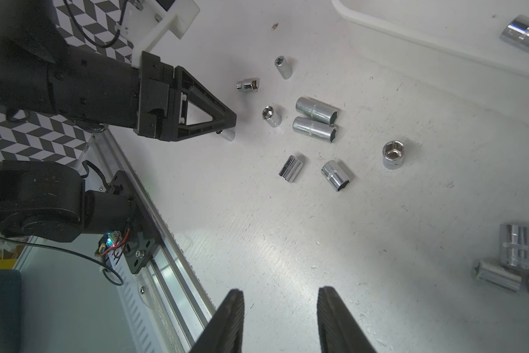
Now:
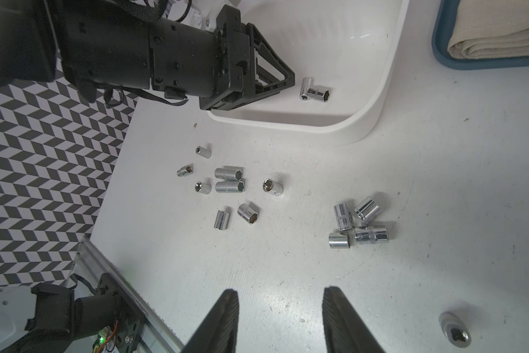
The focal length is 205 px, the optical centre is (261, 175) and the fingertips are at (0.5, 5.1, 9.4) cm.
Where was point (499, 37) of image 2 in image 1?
out of view
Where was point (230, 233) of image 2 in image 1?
[296, 189]
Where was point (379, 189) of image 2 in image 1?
out of view
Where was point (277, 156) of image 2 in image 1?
[406, 111]
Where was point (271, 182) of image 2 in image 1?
[401, 147]
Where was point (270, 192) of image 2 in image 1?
[391, 160]
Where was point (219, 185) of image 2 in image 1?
[300, 123]
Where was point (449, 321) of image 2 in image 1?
out of view
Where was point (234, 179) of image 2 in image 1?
[325, 122]
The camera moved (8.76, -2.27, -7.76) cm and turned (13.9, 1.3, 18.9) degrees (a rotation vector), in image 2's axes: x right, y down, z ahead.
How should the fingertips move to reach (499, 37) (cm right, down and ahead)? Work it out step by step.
Match in image 1: out of view, so can't triangulate
Depth ~ 16.7 cm
Right of the camera ~ 19.5 cm
Down from the camera ~ -10.7 cm
From the fingertips = (right, down, depth) - fingertips = (19.5, -10.7, 16.7) - (0.5, 5.1, 9.4) = (19.0, -15.8, 7.3) cm
Between the fingers? no
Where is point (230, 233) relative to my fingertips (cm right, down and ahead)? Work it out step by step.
Match in image 1: (296, 189)
Lens distortion: small
Without the rotation = (296, 189) rotated by (-13.9, -1.3, -18.9) degrees = (304, 228)
Shift in x = 304 - 230 = 74 px
Pixels from centre = 304 - 261 = 43 px
Depth = (focal length * move right - pixels from centre * move ahead) / shift = (205 * 8.76 - 43 * (-7.76)) / 74 = (1795.8 - (-333.68)) / 74 = 2129.48 / 74 = 28.8 cm
Right of the camera ~ -4.4 cm
Down from the camera ~ 7.5 cm
From the fingertips = (right, down, depth) - fingertips = (-4.4, 7.5, 28.8) - (0.5, 5.1, 9.4) = (-4.9, 2.4, 19.4) cm
Between the fingers? no
